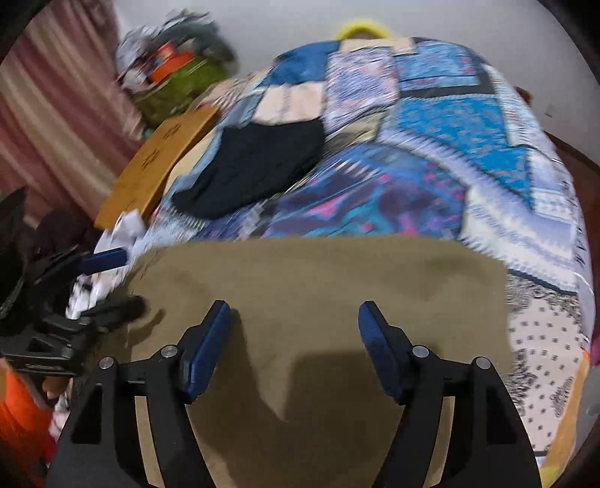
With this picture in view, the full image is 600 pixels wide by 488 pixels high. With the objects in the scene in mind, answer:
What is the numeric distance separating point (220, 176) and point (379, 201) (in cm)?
31.4

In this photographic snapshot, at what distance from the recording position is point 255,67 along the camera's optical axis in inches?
48.36

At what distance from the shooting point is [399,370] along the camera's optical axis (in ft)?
0.206

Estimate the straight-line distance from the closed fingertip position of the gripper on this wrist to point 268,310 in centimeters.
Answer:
1.6

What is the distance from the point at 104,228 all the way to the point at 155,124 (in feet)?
4.250

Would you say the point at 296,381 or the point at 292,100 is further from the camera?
the point at 292,100

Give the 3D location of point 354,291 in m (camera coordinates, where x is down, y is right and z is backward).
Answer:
(0.025, 0.037, -0.136)

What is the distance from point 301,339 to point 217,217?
29.7cm

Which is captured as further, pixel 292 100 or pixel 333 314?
pixel 292 100

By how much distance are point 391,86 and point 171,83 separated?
1.307 meters

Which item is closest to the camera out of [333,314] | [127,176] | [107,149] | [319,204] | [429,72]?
[333,314]

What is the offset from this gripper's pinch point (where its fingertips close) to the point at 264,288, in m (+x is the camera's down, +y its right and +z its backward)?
(-0.012, -0.019, -0.014)

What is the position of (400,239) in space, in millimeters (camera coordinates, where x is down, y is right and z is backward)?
(-8, 81, -164)

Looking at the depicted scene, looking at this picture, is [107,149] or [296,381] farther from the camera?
[107,149]

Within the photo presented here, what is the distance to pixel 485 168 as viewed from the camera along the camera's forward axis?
0.211 m

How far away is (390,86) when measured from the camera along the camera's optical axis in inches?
15.78

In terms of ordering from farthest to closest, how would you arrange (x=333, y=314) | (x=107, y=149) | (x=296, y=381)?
(x=107, y=149), (x=333, y=314), (x=296, y=381)

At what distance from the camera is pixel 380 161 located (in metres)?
0.211

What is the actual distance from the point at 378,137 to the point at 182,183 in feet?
1.203

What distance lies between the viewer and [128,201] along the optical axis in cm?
54.2

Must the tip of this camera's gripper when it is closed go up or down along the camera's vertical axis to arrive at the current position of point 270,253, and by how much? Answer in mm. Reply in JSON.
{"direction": "up", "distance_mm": 33}

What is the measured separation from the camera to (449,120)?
0.241 m

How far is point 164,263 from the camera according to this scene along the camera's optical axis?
17.7 centimetres

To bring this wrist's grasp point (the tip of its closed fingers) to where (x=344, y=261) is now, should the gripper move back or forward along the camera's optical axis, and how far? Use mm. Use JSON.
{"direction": "forward", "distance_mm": 24}

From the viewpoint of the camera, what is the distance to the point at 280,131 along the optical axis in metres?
0.432

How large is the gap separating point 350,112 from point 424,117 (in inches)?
7.32

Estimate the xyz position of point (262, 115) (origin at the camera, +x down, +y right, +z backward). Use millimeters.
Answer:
(-306, -71, -469)
